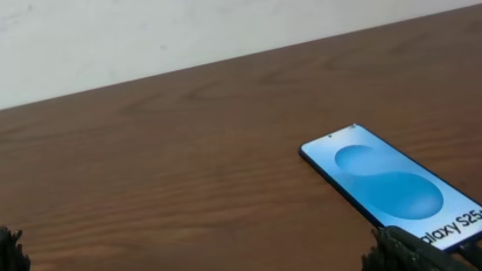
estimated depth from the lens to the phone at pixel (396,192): 12 inches.
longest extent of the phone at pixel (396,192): 6 inches.
